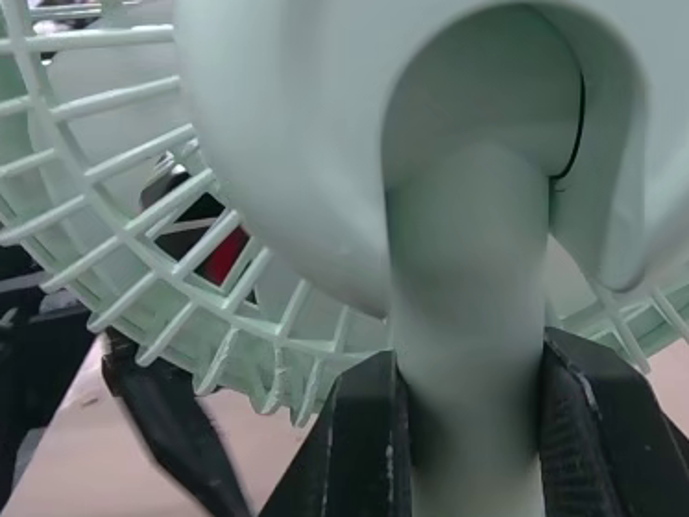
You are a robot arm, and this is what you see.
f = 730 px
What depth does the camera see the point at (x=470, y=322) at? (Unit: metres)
The camera is 0.076 m from the point at (x=470, y=322).
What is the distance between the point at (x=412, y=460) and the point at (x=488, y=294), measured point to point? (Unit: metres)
About 0.027 m.
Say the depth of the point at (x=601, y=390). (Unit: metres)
About 0.070 m.
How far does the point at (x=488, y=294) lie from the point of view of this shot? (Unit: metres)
Its depth is about 0.074 m.
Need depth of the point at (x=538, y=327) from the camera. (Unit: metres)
About 0.080 m.
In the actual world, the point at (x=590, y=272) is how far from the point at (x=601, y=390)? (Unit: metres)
They're about 0.012 m apart.
